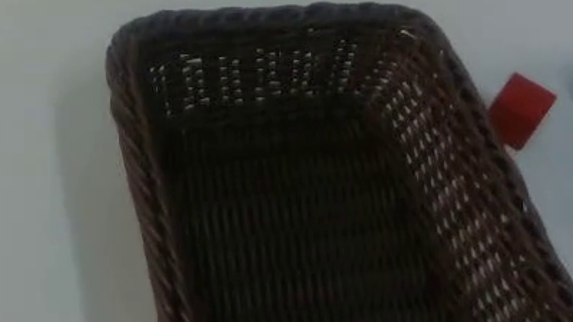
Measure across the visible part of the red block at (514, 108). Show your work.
Actual size ≈ 2.9 cm
Edge pixels: (498, 97), (539, 125)
Apparent size = √((539 − 498)² + (125 − 97)²) = 50 px
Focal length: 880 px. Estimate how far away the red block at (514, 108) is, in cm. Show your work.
Depth = focal length × actual size / apparent size = 880 × 2.9 / 50 = 51.0 cm
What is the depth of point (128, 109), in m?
0.442
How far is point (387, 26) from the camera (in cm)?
49.7
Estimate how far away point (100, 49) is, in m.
0.543
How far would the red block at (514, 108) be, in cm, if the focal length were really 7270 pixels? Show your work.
Depth = focal length × actual size / apparent size = 7270 × 2.9 / 50 = 421.7 cm
